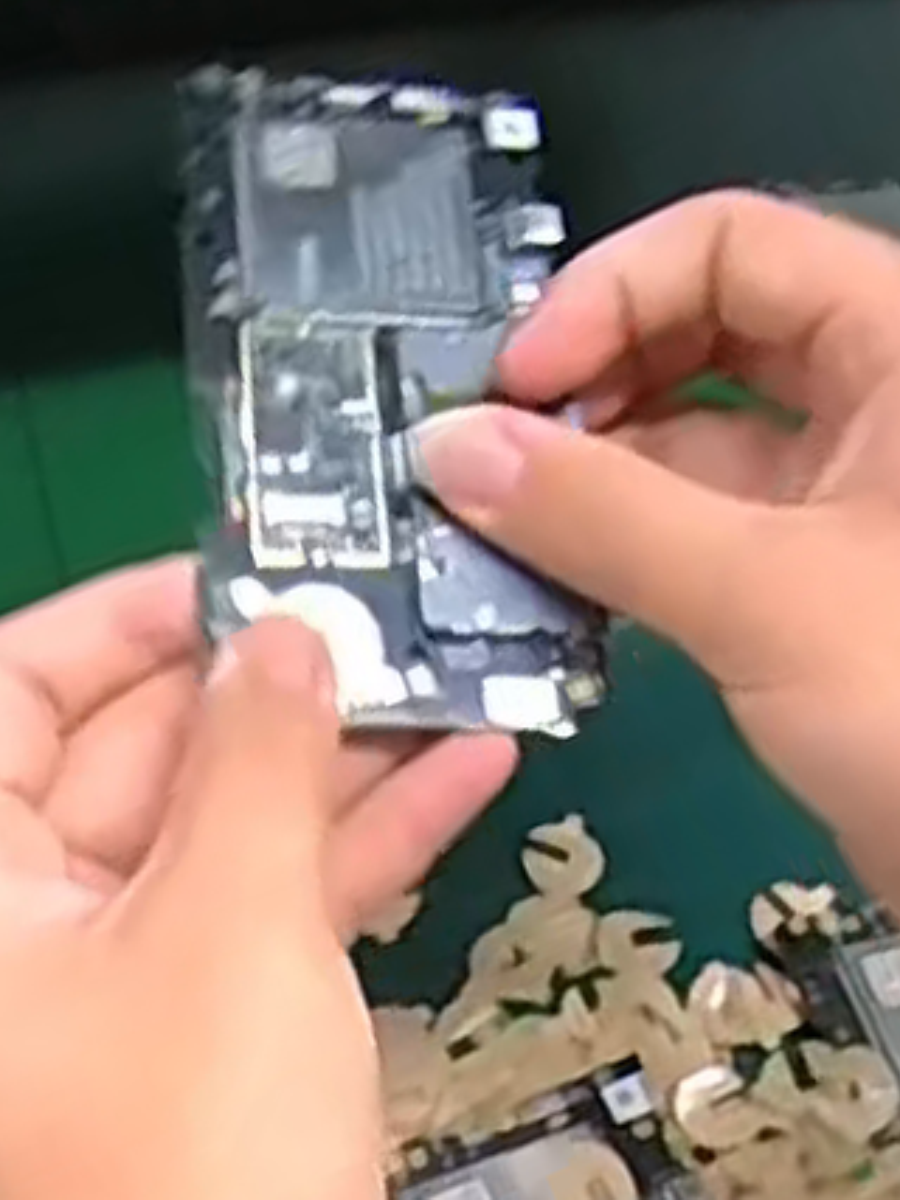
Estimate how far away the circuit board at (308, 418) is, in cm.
33.1
